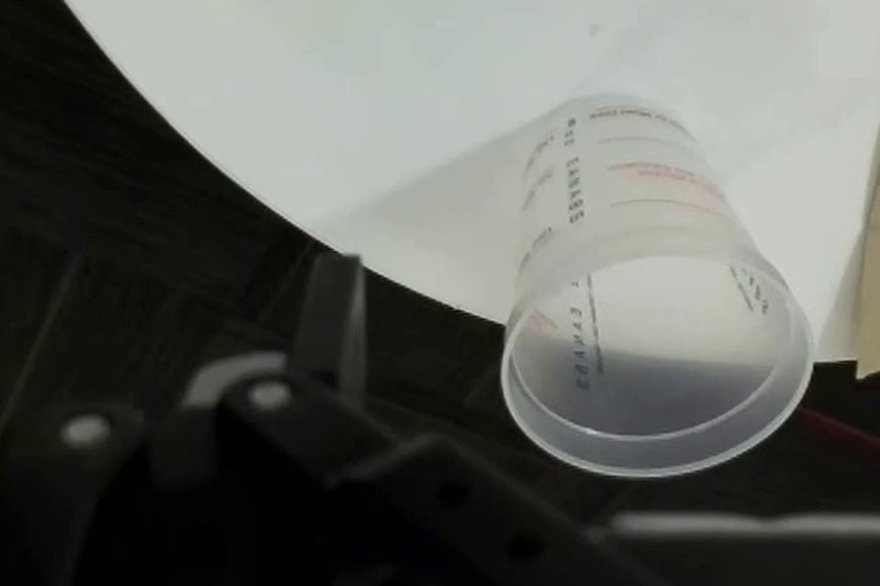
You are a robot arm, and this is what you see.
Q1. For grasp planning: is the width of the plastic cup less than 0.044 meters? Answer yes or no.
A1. no

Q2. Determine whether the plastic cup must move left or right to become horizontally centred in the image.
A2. left

